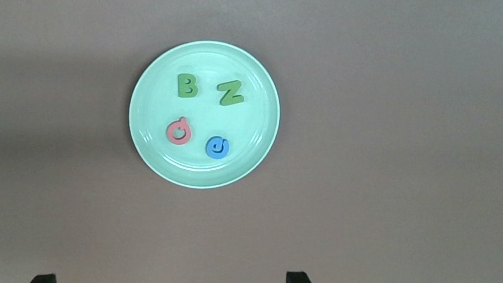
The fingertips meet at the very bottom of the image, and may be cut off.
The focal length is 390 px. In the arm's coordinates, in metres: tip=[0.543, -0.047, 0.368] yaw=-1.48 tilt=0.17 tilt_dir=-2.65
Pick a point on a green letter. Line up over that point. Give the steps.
Green letter: at (231, 97)
Where the gripper would land: (167, 109)
Offset right in the picture: about 0.087 m
Offset up in the picture: about 0.014 m
Picture right, in the arm's axes = (cos(yaw), sin(yaw)) = (cos(-1.48), sin(-1.48)) = (0.091, -0.996)
Picture up, in the arm's axes = (-sin(yaw), cos(yaw)) = (0.996, 0.091)
Move = offset right * picture right + offset up * picture up = 0.087 * (0.091, -0.996) + 0.014 * (0.996, 0.091) = (0.022, -0.085) m
Target = tip + move = (0.543, -0.047) + (0.022, -0.085) = (0.565, -0.132) m
Length of the move = sqrt(0.022^2 + (-0.085)^2) = 0.088 m
Lined up to begin with (within 0.02 m)? 0.088 >= 0.02, so no
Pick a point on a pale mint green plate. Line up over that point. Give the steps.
Pale mint green plate: at (238, 116)
Where the gripper would land: (167, 109)
Offset right in the picture: about 0.097 m
Offset up in the picture: about -0.013 m
Picture right, in the arm's axes = (cos(yaw), sin(yaw)) = (cos(-1.48), sin(-1.48)) = (0.091, -0.996)
Picture up, in the arm's axes = (-sin(yaw), cos(yaw)) = (0.996, 0.091)
Move = offset right * picture right + offset up * picture up = 0.097 * (0.091, -0.996) + (-0.013) * (0.996, 0.091) = (-0.004, -0.098) m
Target = tip + move = (0.543, -0.047) + (-0.004, -0.098) = (0.539, -0.145) m
Length of the move = sqrt((-0.004)^2 + (-0.098)^2) = 0.098 m
Lined up to begin with (within 0.02 m)? 0.098 >= 0.02, so no
